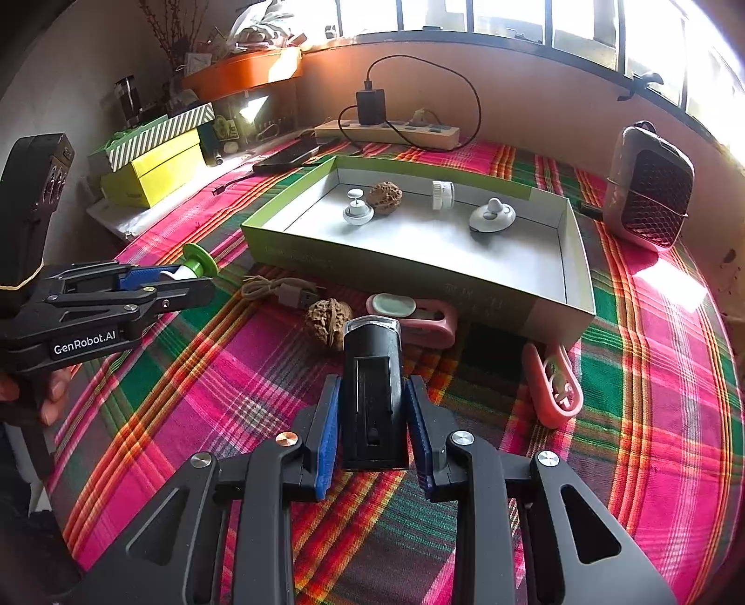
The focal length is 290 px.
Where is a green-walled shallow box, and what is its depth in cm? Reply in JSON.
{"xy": [521, 280], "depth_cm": 18.5}
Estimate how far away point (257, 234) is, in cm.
19.0
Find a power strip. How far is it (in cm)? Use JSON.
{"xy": [433, 135], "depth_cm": 37.5}
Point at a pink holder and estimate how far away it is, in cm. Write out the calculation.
Location: (423, 332)
Endpoints: (423, 347), (429, 299)
Span in pixels = √((429 - 423)² + (347 - 299)²) = 48 px
Actual span ≈ 2.5 cm
Depth = focal length · actual span / span in pixels = 290 · 2.5 / 48 = 15.1 cm
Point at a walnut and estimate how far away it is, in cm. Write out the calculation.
Location: (327, 318)
Endpoints: (321, 341), (334, 298)
Span in pixels = √((334 - 321)² + (341 - 298)²) = 45 px
Actual span ≈ 2.4 cm
Depth = focal length · actual span / span in pixels = 290 · 2.4 / 45 = 15.5 cm
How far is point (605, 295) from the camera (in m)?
0.17
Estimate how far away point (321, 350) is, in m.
0.16
